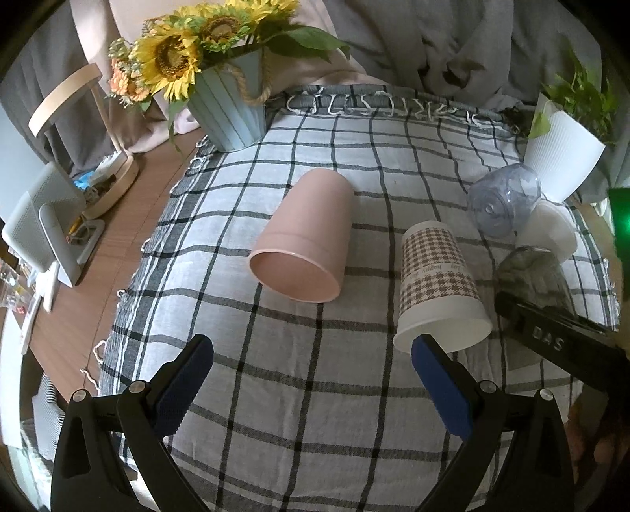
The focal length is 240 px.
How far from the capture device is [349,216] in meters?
0.21

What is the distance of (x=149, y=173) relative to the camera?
39.6 cm

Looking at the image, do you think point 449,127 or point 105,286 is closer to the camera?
point 105,286

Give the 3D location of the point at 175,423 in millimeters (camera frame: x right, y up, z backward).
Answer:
(-50, -57, -64)

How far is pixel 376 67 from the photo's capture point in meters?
0.34

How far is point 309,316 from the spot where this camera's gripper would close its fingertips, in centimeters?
7.6

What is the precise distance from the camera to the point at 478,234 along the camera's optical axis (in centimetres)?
22.7

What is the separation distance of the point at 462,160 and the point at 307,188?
27.2cm

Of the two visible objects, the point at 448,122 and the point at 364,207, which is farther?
the point at 448,122

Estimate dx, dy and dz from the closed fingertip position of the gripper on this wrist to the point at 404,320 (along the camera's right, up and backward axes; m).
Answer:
(0.061, 0.000, -0.017)

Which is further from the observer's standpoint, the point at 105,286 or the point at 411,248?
the point at 105,286

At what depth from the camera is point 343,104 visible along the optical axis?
1.234ft

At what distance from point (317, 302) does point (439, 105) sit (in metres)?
0.43

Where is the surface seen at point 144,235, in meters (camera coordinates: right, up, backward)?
(-0.251, 0.048, -0.296)

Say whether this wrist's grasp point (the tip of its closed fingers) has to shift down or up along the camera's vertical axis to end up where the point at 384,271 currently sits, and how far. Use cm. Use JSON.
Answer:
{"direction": "up", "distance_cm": 3.0}

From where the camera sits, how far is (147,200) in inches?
13.48

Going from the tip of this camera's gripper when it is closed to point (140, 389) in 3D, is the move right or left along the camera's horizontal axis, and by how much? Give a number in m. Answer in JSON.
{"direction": "left", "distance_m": 0.060}

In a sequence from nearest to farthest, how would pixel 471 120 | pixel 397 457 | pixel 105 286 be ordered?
pixel 397 457, pixel 105 286, pixel 471 120

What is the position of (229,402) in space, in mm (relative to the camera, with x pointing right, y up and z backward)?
(-70, -115, -173)

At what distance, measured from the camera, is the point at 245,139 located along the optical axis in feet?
1.14

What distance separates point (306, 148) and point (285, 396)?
1.064ft

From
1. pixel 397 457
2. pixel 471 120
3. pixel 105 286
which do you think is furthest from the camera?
pixel 471 120

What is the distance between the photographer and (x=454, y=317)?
121 millimetres

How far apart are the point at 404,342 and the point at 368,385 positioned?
4.7 centimetres

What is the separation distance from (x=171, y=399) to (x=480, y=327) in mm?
181

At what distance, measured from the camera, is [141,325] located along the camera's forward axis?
0.710 ft

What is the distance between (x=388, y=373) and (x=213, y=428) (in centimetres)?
15.6
